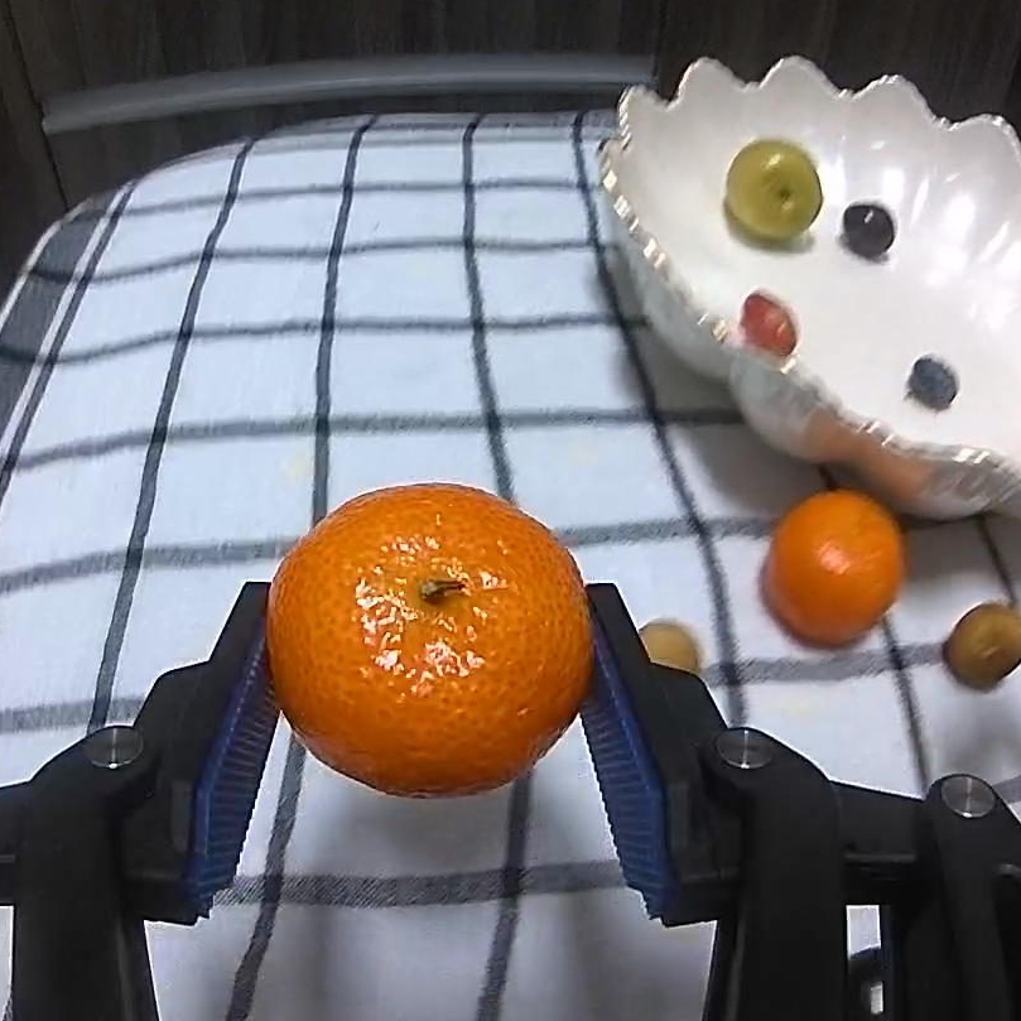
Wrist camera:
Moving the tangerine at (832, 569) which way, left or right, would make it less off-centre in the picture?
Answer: Left
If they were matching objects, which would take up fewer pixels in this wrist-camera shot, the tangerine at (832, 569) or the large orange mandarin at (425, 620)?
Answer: The tangerine
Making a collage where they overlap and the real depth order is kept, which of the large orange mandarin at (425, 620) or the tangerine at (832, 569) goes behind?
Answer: The tangerine
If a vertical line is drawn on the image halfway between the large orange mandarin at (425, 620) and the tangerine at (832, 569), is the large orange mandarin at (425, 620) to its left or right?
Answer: Left
